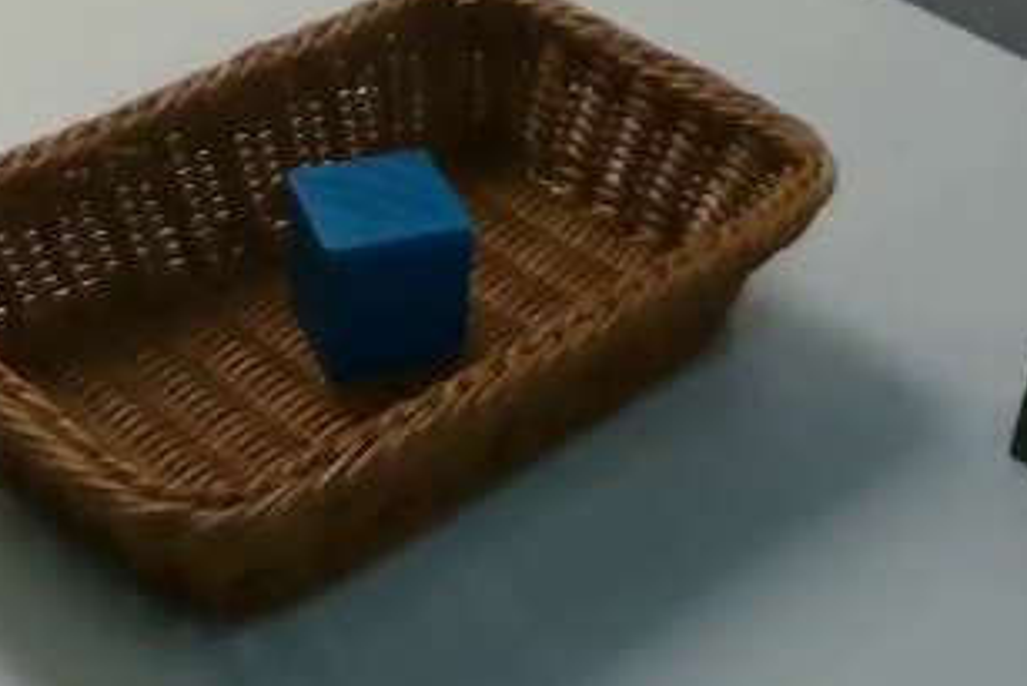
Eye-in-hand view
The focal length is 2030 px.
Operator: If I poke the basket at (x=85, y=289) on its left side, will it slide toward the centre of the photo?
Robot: yes
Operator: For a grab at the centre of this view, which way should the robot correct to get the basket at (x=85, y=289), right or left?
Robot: left
